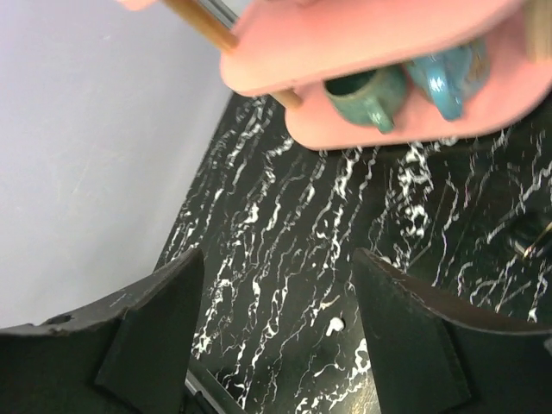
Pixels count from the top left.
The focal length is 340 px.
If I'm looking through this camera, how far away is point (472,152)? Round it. 0.43 meters, roughly.
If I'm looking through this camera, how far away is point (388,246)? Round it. 0.46 meters, roughly.
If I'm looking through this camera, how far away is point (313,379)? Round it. 0.48 meters, roughly.
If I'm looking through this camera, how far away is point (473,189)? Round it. 0.42 meters, roughly.
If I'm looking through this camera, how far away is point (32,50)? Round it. 0.57 meters, roughly.
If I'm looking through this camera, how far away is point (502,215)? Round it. 0.39 meters, roughly.
